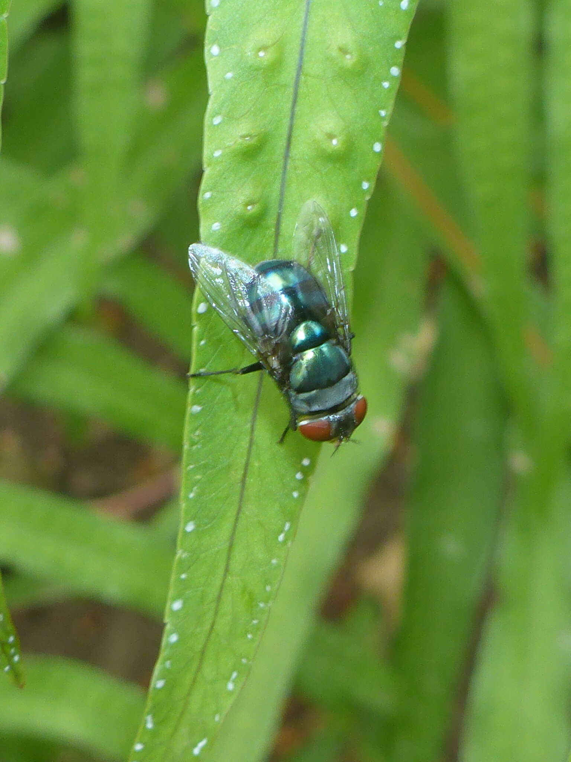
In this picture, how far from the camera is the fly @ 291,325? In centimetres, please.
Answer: 6.2
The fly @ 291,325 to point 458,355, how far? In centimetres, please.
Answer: 2.9
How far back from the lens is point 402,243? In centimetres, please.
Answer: 8.7
